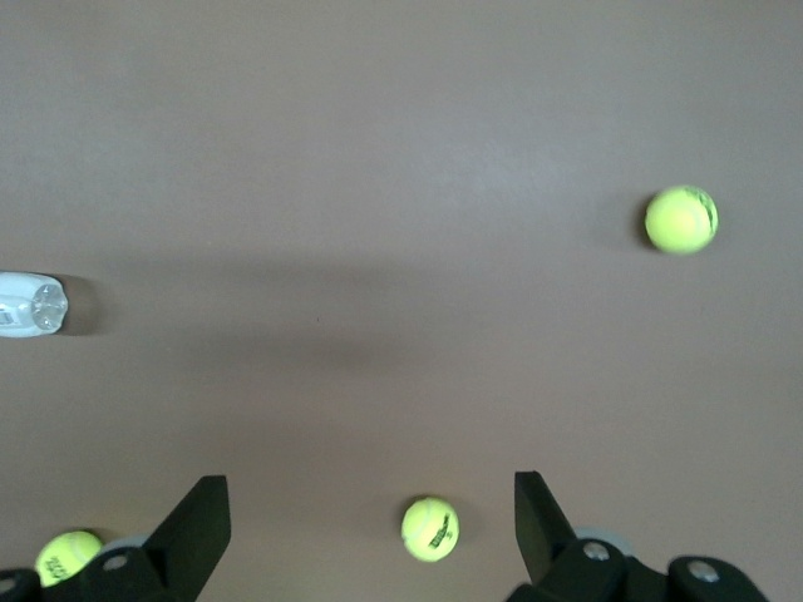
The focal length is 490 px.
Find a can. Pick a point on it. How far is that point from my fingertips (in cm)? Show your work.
Where the fingertips would meet: at (372, 479), depth ≈ 16.4 cm
Can: at (31, 305), depth ≈ 52.0 cm
Ahead = object depth - fingertip depth = 52.0 - 16.4 = 35.6 cm
Right of the fingertips ≈ -39.2 cm
Down from the fingertips ≈ -5.7 cm
Total distance = √(ahead² + right² + down²) = √(35.6² + (-39.2)² + (-5.7)²) = 53.3 cm
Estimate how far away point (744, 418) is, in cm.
58.6
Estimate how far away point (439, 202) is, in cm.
55.0
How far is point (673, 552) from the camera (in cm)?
62.4
